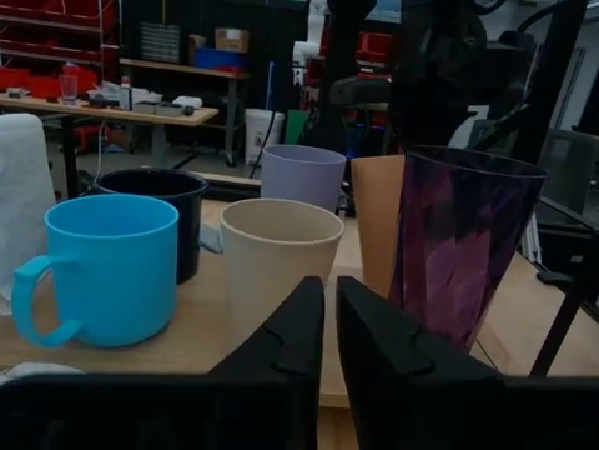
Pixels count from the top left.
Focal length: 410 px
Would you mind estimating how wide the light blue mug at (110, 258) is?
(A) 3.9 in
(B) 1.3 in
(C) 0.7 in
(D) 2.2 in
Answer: (A)
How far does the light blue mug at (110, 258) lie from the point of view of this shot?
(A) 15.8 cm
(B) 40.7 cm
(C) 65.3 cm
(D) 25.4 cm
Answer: (D)
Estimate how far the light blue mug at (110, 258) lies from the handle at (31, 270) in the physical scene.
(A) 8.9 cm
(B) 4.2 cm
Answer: (B)
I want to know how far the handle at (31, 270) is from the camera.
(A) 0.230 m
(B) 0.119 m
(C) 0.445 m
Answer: (A)
